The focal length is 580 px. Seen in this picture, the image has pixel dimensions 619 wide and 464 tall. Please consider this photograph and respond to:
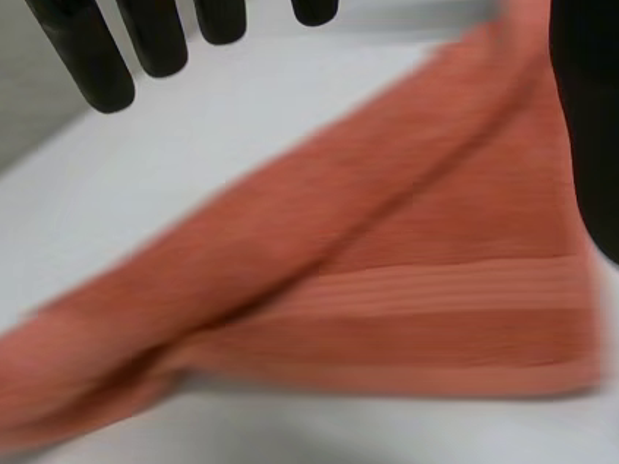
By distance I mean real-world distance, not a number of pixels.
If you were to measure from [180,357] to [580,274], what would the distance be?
0.200 metres

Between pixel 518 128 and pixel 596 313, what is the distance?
0.499 ft

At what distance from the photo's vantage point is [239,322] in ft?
0.971

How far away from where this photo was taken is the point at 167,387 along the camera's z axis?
0.937ft

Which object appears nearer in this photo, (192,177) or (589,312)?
(589,312)

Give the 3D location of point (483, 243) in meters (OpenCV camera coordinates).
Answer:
(0.092, 0.006, 0.303)

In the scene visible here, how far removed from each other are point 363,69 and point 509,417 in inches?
13.31

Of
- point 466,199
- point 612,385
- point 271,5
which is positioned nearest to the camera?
point 612,385

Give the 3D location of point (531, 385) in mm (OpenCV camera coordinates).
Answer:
(93, 64, 239)

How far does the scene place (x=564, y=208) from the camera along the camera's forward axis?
0.311 m

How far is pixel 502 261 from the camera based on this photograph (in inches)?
11.50

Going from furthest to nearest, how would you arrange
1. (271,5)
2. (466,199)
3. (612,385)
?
(271,5), (466,199), (612,385)

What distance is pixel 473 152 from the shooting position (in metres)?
0.358

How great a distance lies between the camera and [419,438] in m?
0.233

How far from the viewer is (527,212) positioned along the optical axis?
1.028 feet

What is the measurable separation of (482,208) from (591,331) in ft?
0.313

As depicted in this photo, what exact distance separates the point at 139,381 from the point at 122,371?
0.011 metres

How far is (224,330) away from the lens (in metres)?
0.294

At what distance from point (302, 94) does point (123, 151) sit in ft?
0.578

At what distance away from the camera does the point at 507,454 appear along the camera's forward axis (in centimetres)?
22.1

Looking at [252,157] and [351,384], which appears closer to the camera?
[351,384]

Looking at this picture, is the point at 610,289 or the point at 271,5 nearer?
the point at 610,289

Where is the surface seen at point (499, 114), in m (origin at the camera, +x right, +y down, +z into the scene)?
(0.126, -0.077, 0.374)
